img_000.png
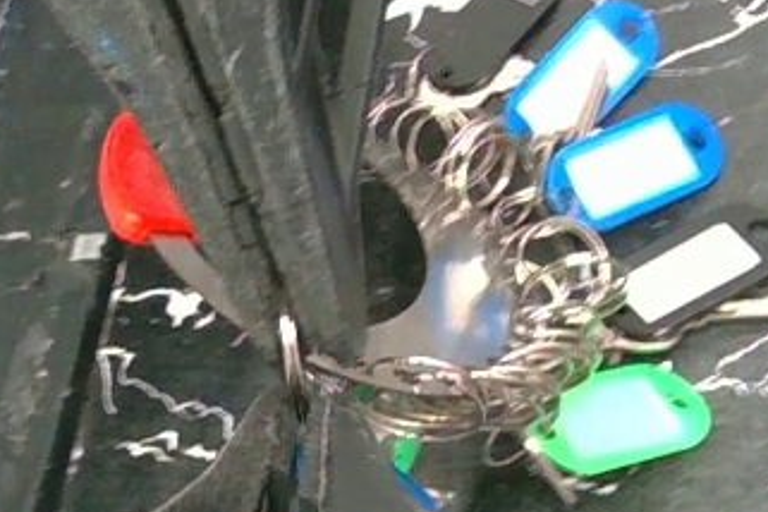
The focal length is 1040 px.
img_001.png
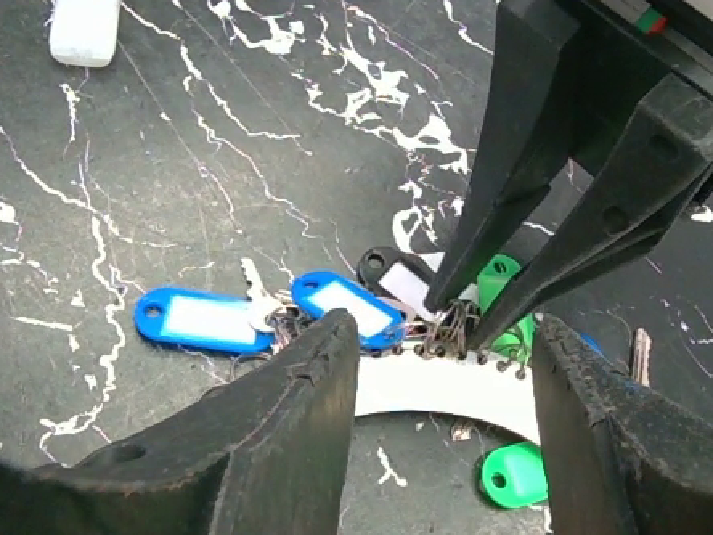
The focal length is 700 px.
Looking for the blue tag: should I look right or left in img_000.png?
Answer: Right
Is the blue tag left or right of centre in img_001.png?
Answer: Left
